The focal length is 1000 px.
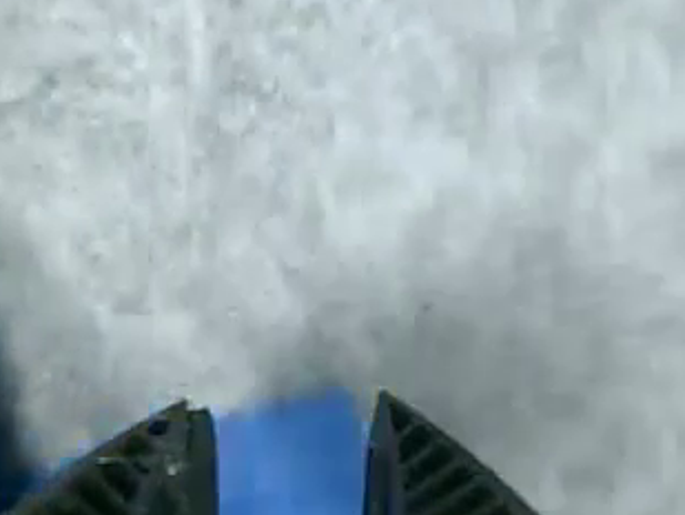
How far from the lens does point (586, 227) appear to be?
129 mm

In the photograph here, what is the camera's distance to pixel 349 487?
143 mm

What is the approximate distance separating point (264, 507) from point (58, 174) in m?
0.056

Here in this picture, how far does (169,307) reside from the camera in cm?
13.3

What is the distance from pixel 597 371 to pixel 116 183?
0.225 ft

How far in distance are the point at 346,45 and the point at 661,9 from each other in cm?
3.6

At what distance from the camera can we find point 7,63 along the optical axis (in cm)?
12.0

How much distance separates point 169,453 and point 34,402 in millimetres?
31

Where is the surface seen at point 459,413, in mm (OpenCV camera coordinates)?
(16, 22, 141)

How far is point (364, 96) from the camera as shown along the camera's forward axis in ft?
0.400

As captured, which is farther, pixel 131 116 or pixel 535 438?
pixel 535 438

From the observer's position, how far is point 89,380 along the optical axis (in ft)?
0.449

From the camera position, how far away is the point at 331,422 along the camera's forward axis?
5.50 inches

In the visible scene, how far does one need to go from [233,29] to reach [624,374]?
6.9cm

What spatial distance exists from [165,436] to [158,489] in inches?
0.39

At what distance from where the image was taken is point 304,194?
4.98 inches

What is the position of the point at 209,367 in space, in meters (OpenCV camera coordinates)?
(-0.018, 0.015, 0.136)

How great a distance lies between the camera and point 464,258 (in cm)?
13.1

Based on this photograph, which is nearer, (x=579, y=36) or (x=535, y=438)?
(x=579, y=36)

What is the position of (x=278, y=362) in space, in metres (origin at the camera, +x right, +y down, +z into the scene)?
(-0.009, 0.014, 0.136)
